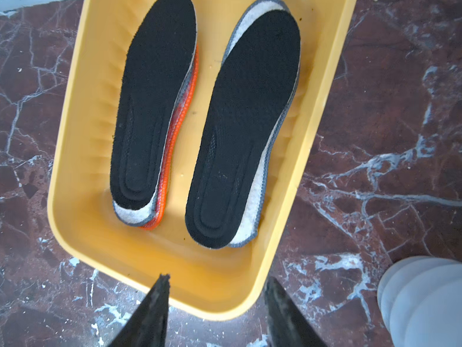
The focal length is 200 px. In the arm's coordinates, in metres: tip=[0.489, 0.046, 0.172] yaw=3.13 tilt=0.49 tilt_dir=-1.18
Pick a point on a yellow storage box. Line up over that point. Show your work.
Yellow storage box: at (216, 278)
Where the gripper would land: (238, 222)
Error right in the image ≈ -0.027 m
Error up in the image ≈ -0.069 m
Image right, in the arm's axes = (cos(yaw), sin(yaw)) = (cos(3.13), sin(3.13)) = (-1.000, 0.012)
Image up, in the arm's axes = (-sin(yaw), cos(yaw)) = (-0.012, -1.000)
Move = error right * image right + error up * image up = -0.027 * (-1.000, 0.012) + (-0.069) * (-0.012, -1.000) = (0.028, 0.069) m
Goal = tip + move = (0.489, 0.046) + (0.028, 0.069) = (0.517, 0.115) m
Length of the move = sqrt(0.028^2 + 0.069^2) = 0.074 m
Already lined up (within 0.02 m)? 0.074 >= 0.02, so no
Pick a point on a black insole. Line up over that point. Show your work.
Black insole: at (163, 43)
Where the gripper would land: (238, 222)
Error right in the image ≈ -0.085 m
Error up in the image ≈ 0.182 m
Image right, in the arm's axes = (cos(yaw), sin(yaw)) = (cos(3.13), sin(3.13)) = (-1.000, 0.012)
Image up, in the arm's axes = (-sin(yaw), cos(yaw)) = (-0.012, -1.000)
Move = error right * image right + error up * image up = -0.085 * (-1.000, 0.012) + 0.182 * (-0.012, -1.000) = (0.083, -0.183) m
Goal = tip + move = (0.489, 0.046) + (0.083, -0.183) = (0.572, -0.137) m
Length of the move = sqrt(0.083^2 + (-0.183)^2) = 0.201 m
Already lined up (within 0.02 m)? 0.201 >= 0.02, so no
